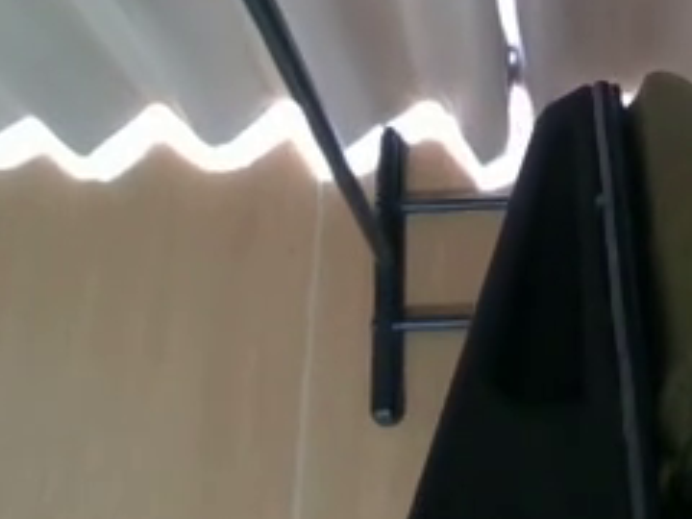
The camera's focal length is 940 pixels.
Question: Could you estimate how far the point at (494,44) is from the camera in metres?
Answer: 1.10

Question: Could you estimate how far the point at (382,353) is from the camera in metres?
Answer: 1.25

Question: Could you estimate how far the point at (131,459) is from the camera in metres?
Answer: 1.31

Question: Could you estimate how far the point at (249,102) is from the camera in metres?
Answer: 1.33

